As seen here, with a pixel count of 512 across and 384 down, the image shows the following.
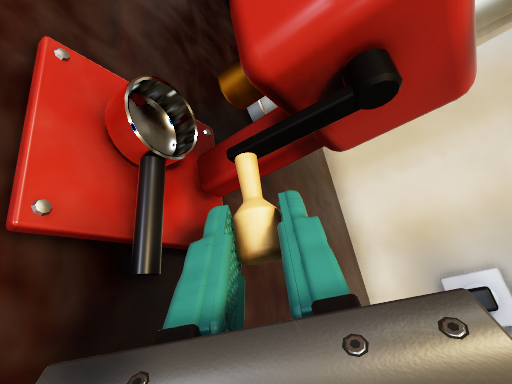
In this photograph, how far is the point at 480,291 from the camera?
45.1 cm

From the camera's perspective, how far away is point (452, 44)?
0.135 m

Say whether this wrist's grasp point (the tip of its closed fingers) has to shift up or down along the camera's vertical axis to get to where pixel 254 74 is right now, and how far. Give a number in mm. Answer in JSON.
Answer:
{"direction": "up", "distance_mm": 70}

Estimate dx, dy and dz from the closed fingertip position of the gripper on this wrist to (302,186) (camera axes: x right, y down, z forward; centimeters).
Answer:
(7.9, -2.5, 35.9)

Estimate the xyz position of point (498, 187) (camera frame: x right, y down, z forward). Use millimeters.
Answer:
(407, -8, 496)

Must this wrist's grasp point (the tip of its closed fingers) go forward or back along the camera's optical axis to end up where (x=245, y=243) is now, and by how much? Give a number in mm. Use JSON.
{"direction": "back", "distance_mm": 22}

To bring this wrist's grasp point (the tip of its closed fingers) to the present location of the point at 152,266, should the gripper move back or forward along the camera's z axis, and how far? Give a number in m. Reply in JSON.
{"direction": "forward", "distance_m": 0.030}

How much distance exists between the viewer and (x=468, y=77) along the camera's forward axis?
0.162 meters

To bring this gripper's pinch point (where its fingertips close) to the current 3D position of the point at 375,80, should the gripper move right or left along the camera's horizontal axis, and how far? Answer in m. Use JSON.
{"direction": "right", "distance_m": 0.047}

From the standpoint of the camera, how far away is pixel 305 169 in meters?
0.556

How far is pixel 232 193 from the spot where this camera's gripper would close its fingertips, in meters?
0.183

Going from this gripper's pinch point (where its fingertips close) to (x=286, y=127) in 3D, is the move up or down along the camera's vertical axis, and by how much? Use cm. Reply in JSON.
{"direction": "up", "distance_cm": 4.6}

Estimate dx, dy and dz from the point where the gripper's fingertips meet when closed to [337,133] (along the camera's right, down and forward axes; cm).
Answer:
(5.0, -5.2, 3.4)

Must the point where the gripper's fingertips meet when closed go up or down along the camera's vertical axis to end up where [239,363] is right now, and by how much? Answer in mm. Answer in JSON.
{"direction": "down", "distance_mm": 18}

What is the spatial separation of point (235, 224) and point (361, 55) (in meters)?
0.091

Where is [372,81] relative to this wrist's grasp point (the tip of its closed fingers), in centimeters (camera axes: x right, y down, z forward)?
(4.6, -6.0, -3.3)

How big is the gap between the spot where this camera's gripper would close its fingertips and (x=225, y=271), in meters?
0.053

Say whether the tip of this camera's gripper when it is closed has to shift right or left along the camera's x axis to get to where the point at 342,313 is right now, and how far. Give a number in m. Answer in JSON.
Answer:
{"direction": "right", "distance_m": 0.017}
